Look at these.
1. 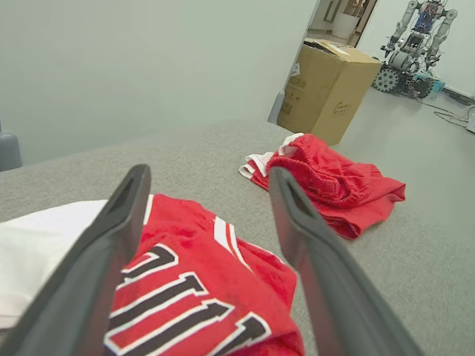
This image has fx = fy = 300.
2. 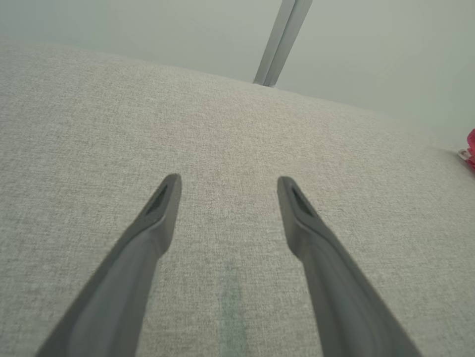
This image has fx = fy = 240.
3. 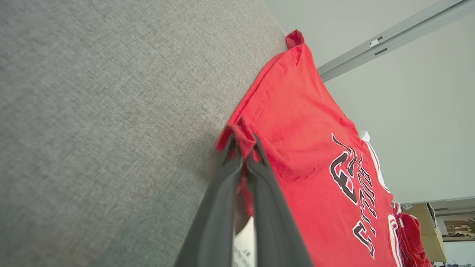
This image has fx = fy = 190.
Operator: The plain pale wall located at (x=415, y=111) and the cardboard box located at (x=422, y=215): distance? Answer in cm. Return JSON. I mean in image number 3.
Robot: {"result_cm": 68.6}
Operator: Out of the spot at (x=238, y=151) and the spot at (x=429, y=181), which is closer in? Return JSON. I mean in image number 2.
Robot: {"result": "spot at (x=238, y=151)"}
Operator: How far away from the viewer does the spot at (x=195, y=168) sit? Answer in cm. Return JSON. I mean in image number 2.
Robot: {"result_cm": 17.5}
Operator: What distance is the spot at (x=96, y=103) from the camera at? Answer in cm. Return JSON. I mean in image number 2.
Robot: {"result_cm": 19.2}
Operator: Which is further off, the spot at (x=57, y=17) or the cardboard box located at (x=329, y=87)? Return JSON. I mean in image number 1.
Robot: {"result": "cardboard box located at (x=329, y=87)"}
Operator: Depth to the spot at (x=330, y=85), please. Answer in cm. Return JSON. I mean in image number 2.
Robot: {"result_cm": 67.8}
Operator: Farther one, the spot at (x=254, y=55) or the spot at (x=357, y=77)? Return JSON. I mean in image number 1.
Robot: {"result": "spot at (x=357, y=77)"}
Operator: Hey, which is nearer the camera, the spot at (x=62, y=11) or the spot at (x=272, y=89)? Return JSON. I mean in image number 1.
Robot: {"result": "spot at (x=62, y=11)"}
